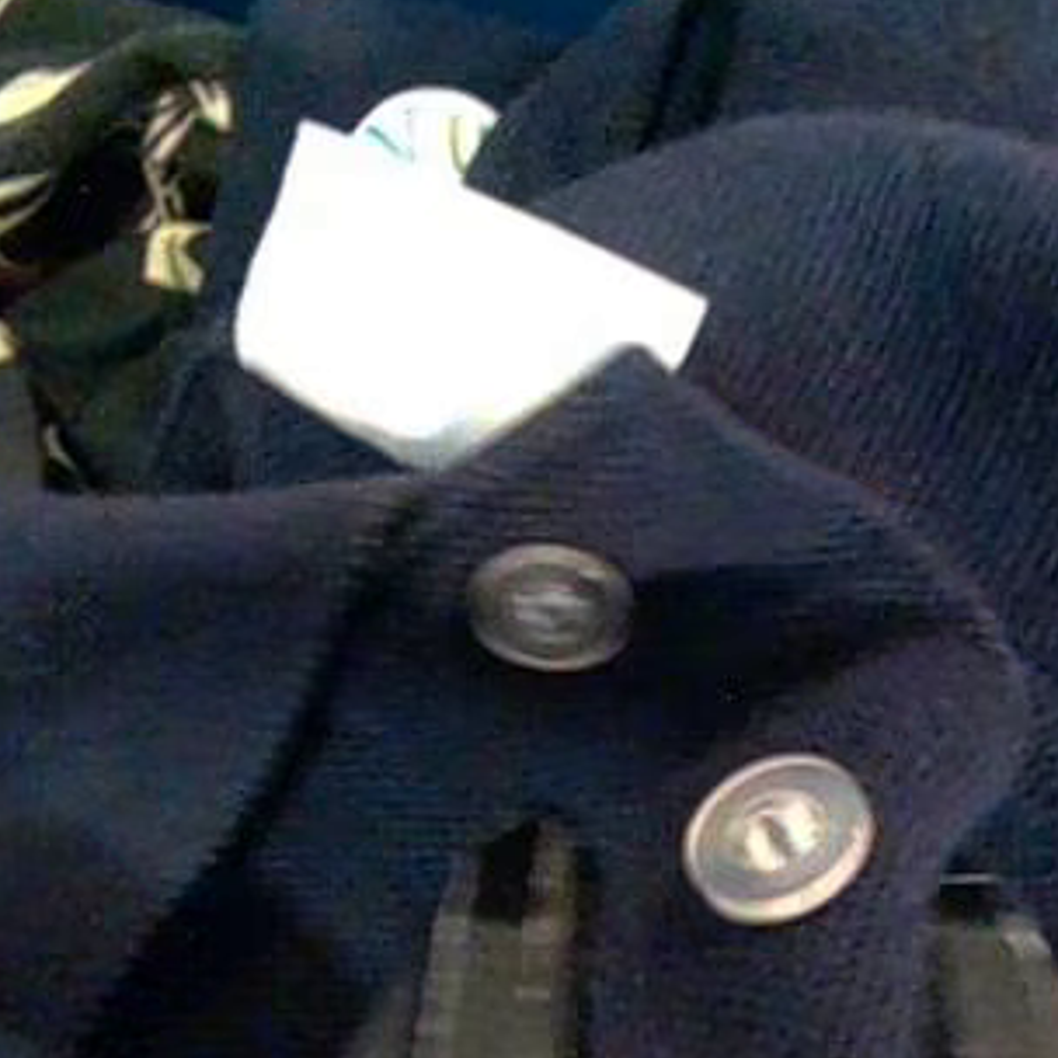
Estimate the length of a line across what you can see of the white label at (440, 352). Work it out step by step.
Physical size ≈ 1.8 cm
Opposite edges: (393, 453), (508, 211)
Apparent size = √((508 - 393)² + (453 - 211)²) = 268 px
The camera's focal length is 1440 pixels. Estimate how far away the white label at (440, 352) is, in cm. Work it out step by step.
Depth = focal length × physical size / apparent size = 1440 × 1.8 / 268 = 9.7 cm
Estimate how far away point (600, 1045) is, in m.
0.08
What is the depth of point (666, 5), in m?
0.12
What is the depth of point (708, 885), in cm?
8.2
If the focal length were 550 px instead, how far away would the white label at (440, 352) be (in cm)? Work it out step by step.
Depth = focal length × physical size / apparent size = 550 × 1.8 / 268 = 3.7 cm
